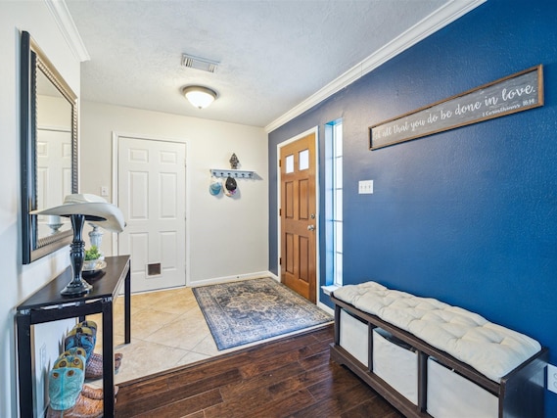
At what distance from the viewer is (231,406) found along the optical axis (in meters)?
1.46

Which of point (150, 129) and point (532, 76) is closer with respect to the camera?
point (532, 76)

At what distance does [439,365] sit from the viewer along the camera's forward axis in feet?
4.11

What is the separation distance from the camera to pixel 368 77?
2.23 metres

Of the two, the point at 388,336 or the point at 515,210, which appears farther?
the point at 388,336

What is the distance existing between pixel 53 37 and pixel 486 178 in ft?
8.89

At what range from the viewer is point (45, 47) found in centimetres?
139

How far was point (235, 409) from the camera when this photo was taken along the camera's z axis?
1437 mm

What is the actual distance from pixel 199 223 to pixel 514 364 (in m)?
3.34

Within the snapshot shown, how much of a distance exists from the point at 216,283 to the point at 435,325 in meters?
2.96

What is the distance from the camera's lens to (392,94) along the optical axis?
202 centimetres

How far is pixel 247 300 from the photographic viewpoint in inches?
119

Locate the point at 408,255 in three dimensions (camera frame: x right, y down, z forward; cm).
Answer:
(98, 35, 191)

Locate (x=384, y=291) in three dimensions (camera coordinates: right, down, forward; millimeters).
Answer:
(790, 614, 1891)

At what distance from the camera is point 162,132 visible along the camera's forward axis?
334 cm

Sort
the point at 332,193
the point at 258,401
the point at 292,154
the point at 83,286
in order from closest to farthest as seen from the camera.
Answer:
the point at 83,286, the point at 258,401, the point at 332,193, the point at 292,154

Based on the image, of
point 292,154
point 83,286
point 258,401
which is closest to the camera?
point 83,286

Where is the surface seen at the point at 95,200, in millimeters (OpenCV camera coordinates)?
(-953, -47, 1283)

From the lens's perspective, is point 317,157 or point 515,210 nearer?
point 515,210

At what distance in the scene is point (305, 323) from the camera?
8.08 ft

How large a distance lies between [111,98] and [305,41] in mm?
2373

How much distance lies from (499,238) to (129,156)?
3687 mm

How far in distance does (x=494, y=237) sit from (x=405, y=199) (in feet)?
1.96
